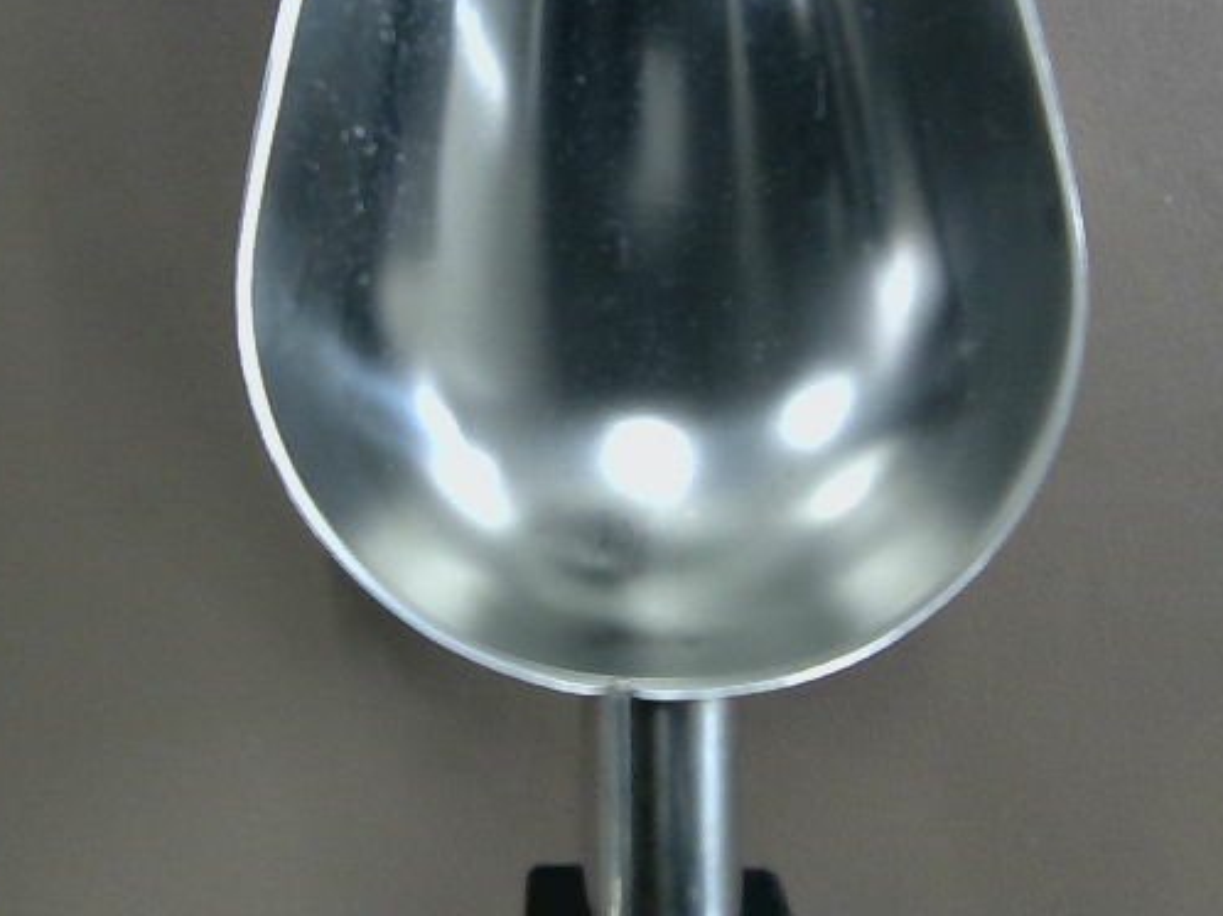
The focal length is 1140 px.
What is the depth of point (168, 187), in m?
0.180
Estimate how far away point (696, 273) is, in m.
0.160
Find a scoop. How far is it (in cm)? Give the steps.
Location: (661, 251)
Edges: (239, 326), (1079, 326)
Apparent size = 1079 - 239 = 840 px
Real size ≈ 11.3 cm
Distance from the camera = focal length · real size / apparent size = 1140 · 11.3 / 840 = 15.3 cm
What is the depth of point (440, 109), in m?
0.158
